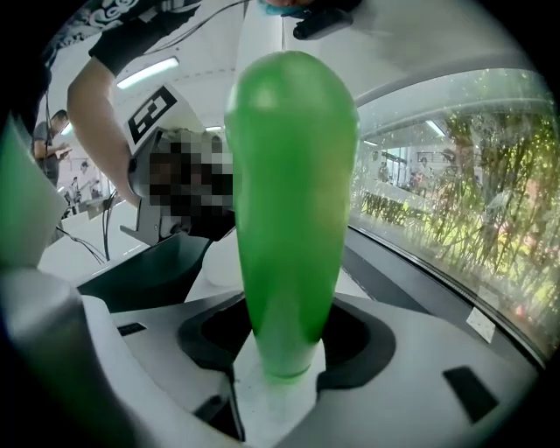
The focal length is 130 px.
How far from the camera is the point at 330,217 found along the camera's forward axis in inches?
1.94

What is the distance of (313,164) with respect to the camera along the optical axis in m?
0.044

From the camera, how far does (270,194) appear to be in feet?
0.157

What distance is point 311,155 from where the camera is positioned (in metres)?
0.043

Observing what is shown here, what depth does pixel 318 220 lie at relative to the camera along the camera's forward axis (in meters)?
0.049

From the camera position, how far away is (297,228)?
0.050 m

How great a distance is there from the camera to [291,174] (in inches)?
1.79

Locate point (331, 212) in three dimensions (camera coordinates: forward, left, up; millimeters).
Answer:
(49, -19, 5)

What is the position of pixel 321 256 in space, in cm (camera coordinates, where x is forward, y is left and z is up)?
(5.1, -1.6, -1.3)

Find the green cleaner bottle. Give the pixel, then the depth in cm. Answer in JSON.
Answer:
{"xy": [293, 193], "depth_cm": 4.7}

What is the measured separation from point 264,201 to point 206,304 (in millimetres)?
60

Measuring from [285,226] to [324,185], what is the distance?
0.021 meters

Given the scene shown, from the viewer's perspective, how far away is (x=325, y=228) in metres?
0.050
